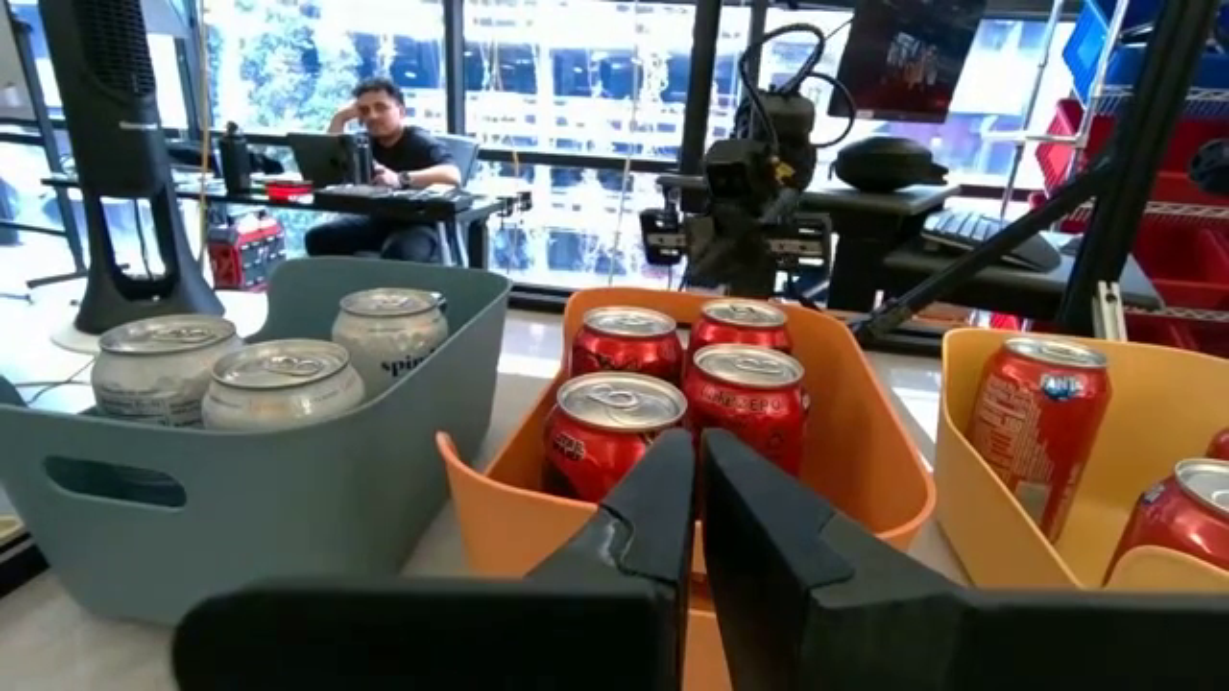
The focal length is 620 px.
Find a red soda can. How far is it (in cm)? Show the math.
Position in the image: (617, 405)
Endpoints: (544, 478), (649, 376)
Size in the image = √((649 − 544)² + (478 − 376)²) = 146 px
True size ≈ 6.8 cm
Depth = focal length × true size ÷ size in the image = 620 × 6.8 ÷ 146 = 28.9 cm
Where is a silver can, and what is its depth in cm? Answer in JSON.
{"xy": [289, 382], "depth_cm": 26.5}
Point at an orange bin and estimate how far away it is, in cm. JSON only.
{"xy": [865, 469], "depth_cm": 29.6}
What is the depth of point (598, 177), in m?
2.719
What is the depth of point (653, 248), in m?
0.616
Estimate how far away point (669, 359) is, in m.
0.367
